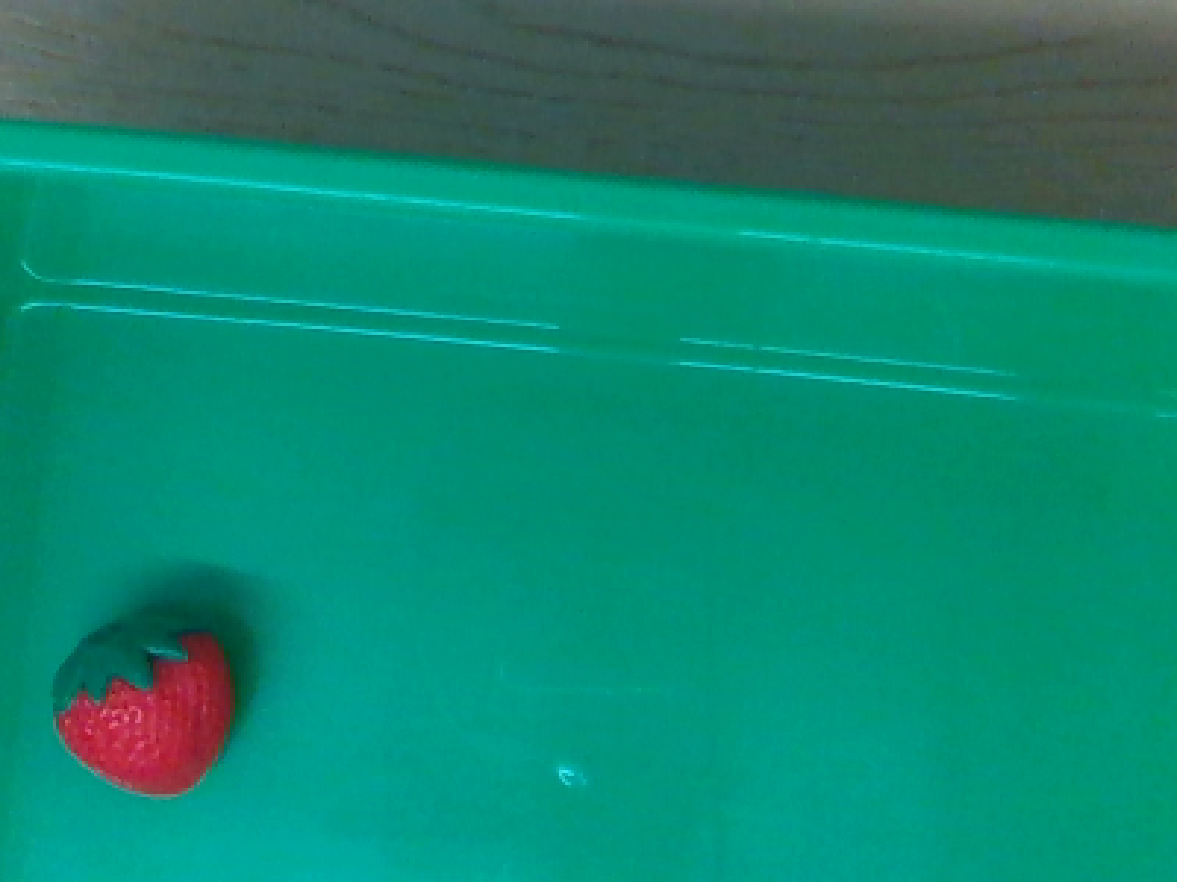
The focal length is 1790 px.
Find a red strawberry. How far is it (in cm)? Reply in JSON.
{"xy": [145, 692], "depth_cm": 45.8}
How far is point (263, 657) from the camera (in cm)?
49.9
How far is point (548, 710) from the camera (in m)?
0.496
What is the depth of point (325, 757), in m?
0.498
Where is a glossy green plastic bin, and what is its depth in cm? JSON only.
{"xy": [754, 604], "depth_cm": 49.5}
